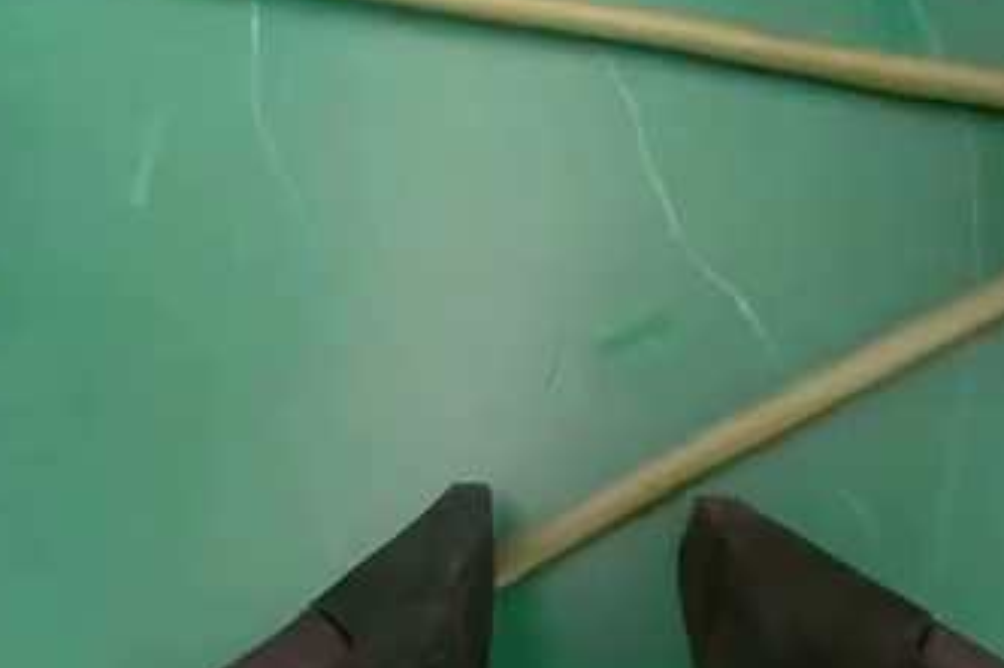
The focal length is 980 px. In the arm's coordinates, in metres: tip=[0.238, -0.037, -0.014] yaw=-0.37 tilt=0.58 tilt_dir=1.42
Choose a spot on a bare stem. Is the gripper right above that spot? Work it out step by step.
Bare stem: pixel (796, 403)
Where the gripper would land: (592, 536)
Gap right in the picture ≈ 0.022 m
Gap up in the picture ≈ 0.014 m
Picture right, in the arm's axes = (cos(yaw), sin(yaw)) = (cos(-0.37), sin(-0.37)) = (0.932, -0.362)
Picture up, in the arm's axes = (-sin(yaw), cos(yaw)) = (0.362, 0.932)
Move = gap right × picture right + gap up × picture up = 0.022 × (0.932, -0.362) + 0.014 × (0.362, 0.932) = (0.026, 0.005) m
New position = tip + move = (0.238, -0.037) + (0.026, 0.005) = (0.264, -0.032) m
Distance to move = √(0.026² + 0.005²) = 0.026 m
Lined up (within 0.02 m)? 0.026 ≥ 0.02, so no
